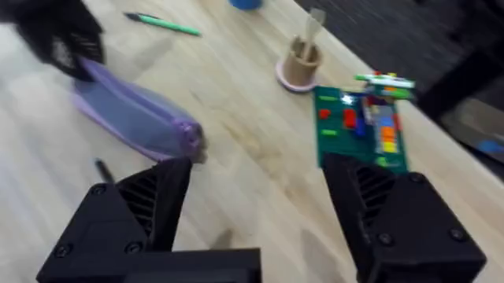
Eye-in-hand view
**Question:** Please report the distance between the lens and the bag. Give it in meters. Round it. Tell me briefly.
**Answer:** Estimated at 0.38 m.

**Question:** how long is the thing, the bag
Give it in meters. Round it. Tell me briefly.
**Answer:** My estimate is 0.22 m.

